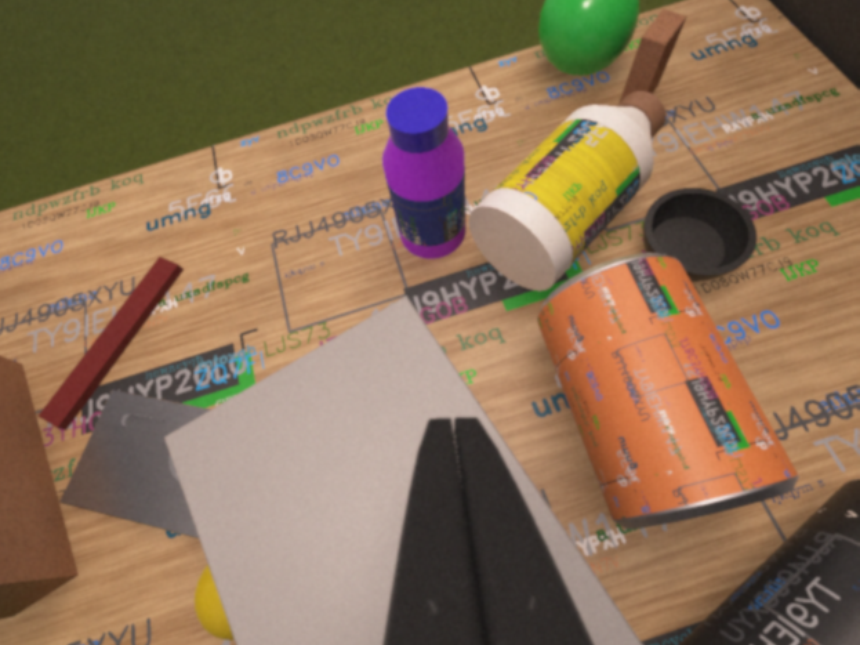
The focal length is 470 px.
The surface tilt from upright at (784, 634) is 43 degrees.
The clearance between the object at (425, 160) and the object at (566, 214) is 0.7 centimetres.
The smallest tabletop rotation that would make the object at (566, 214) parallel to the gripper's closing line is 45 degrees.
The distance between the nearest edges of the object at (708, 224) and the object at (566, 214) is 1.1 centimetres.
